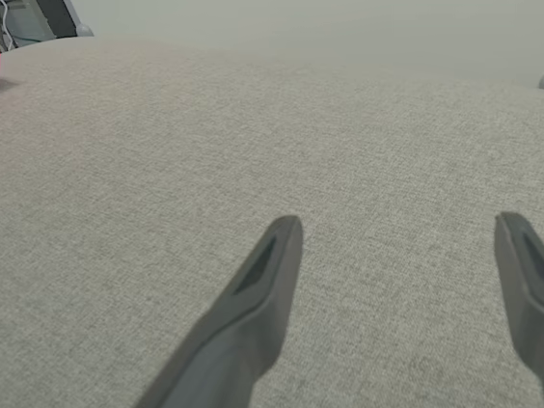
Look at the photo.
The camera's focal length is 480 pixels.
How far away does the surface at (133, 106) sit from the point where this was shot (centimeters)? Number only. 40.0
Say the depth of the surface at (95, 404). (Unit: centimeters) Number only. 19.6
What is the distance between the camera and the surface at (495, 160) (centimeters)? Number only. 23.6
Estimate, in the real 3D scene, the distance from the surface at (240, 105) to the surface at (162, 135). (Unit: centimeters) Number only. 5.7
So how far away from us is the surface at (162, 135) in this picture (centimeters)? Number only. 34.6
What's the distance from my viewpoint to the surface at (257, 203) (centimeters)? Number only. 25.6
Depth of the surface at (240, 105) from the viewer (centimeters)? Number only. 35.9
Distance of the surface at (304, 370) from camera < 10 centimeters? no
